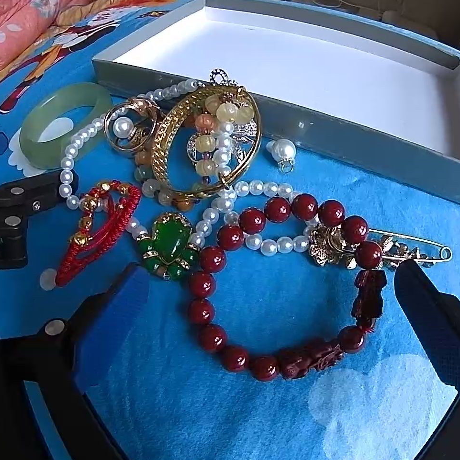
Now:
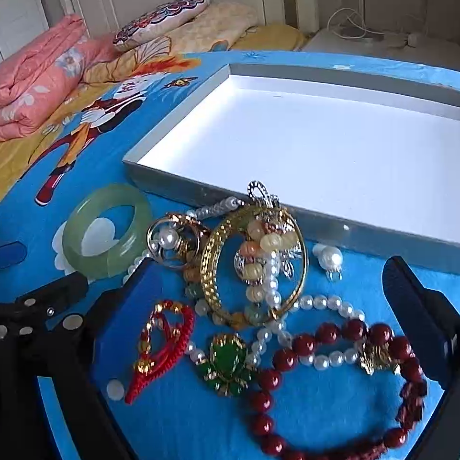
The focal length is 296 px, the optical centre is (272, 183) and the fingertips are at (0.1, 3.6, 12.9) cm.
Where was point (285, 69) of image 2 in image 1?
[260, 4]
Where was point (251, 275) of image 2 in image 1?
[203, 147]
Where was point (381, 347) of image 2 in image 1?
[333, 231]
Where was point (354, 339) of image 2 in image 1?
[305, 218]
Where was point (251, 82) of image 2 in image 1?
[225, 15]
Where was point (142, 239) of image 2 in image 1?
[99, 122]
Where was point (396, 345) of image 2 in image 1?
[350, 226]
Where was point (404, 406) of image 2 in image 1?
[360, 297]
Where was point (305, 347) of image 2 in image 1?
[252, 222]
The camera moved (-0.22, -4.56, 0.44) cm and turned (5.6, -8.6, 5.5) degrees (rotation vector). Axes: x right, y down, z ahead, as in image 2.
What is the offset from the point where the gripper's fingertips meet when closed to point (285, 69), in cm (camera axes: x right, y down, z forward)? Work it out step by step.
In image 1: (260, 4)
Lens distortion: too large to triangulate
Depth ≈ 28.8 cm
Right of the camera ≈ 1.4 cm
Down from the camera ≈ -11.7 cm
Offset = (right, down, depth) − fingertips = (1.4, -11.7, 28.8) − (0.1, 3.6, 12.9) = (1.3, -15.3, 15.9) cm
Would the fingertips close on that exact spot? no
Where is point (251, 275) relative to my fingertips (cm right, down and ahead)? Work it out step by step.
In image 1: (203, 147)
Lens distortion: small
Corrected for the turn = (203, 147) rotated by (-5.6, 8.6, -5.5) degrees = (247, 181)
Parallax in y = 181 − 275 = -94 px
Pixels from centre = 181 − 183 = -2 px
Depth = (focal length × move down − pixels from centre × move ahead) / parallax = (296 × (-4.56) − (-2) × 0.44) / (-94) = (-1349.76 − (-0.88)) / (-94) = -1348.88 / (-94) = 14.3 cm
Right of the camera ≈ -1.0 cm
Down from the camera ≈ 4.7 cm
Offset = (right, down, depth) − fingertips = (-1.0, 4.7, 14.3) − (0.1, 3.6, 12.9) = (-1.1, 1.1, 1.4) cm
Would the fingertips close on that exact spot? maybe
